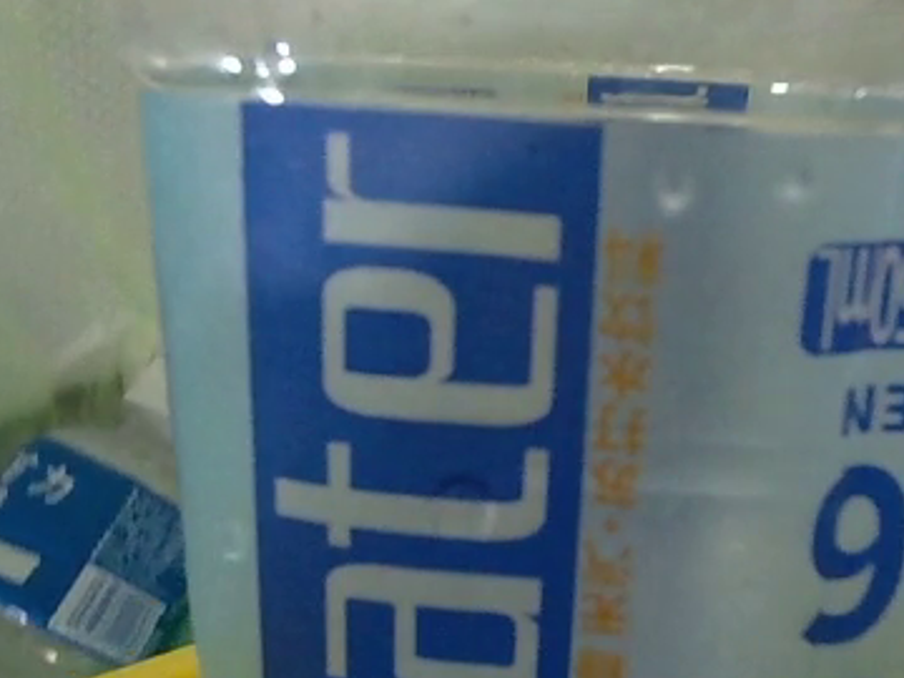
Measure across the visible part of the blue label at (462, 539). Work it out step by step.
True size ≈ 1.8 cm
Edges: (259, 539), (576, 539)
Size in the image = 576 - 259 = 317 px
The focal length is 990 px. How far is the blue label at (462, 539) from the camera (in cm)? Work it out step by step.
Distance from the camera = focal length * true size / size in the image = 990 * 1.8 / 317 = 5.6 cm
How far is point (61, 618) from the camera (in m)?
0.262
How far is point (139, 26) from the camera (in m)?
0.142
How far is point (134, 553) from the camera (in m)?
0.277
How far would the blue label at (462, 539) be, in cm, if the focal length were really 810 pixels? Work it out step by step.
Distance from the camera = focal length * true size / size in the image = 810 * 1.8 / 317 = 4.6 cm
